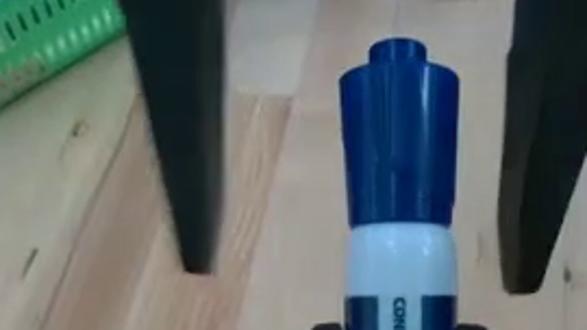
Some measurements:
Find the distance between the dark blue marker at column 398, row 255 and the camera. (in m) Just the number. 0.096
From the camera, how far is pixel column 427, row 68 (m)? Just the number. 0.102
Tell me the distance from the viewpoint to pixel column 77, row 179. (in m) Just the number. 0.324
Depth of pixel column 585, row 242 from the viewer (m)? Just the number. 0.264
What is the depth value of pixel column 168, row 29 (m)? Just the number. 0.113
how much behind pixel column 111, row 257 is pixel column 479, row 46
(in m) Just the number. 0.063
If I'm looking through this camera, how far away is pixel column 22, row 166 (m)? Just the number. 0.335
